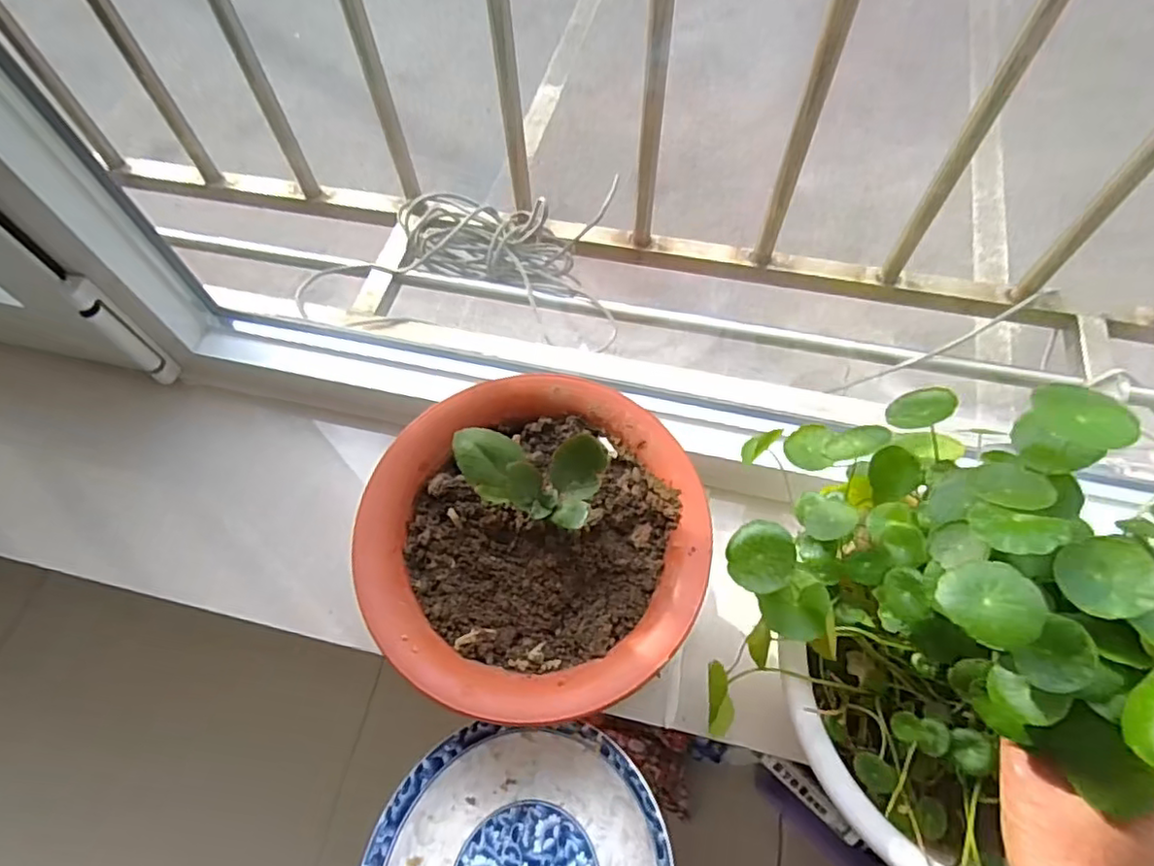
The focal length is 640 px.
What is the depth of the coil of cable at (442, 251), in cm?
67.1
